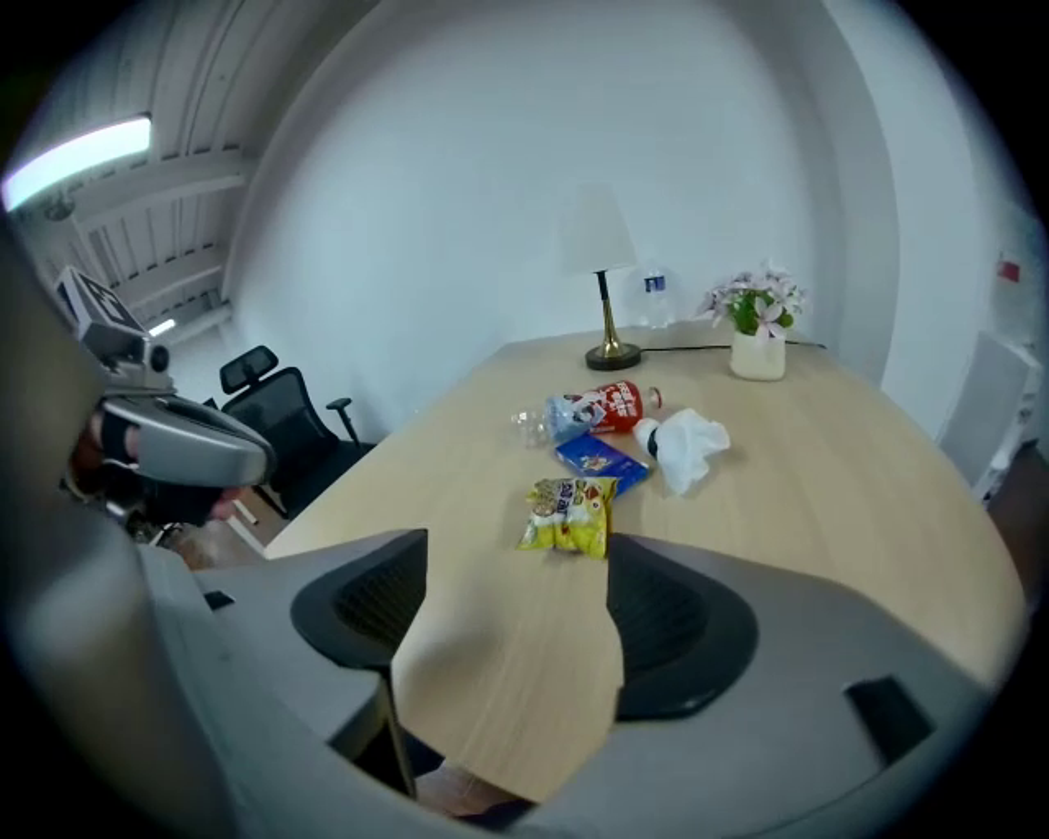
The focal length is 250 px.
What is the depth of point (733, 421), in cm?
27.3
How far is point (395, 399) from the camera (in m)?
1.474
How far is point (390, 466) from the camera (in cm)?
40.7
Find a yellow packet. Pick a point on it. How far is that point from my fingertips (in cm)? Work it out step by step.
Where the fingertips would meet: pixel (503, 535), depth ≈ 10.7 cm
Yellow packet: pixel (567, 515), depth ≈ 19.2 cm
Ahead = object depth - fingertip depth = 19.2 - 10.7 = 8.5 cm
Right of the fingertips ≈ 4.7 cm
Down from the fingertips ≈ 2.6 cm
Total distance = sqrt(ahead^2 + right^2 + down^2) = sqrt(8.5^2 + 4.7^2 + 2.6^2) = 10.1 cm
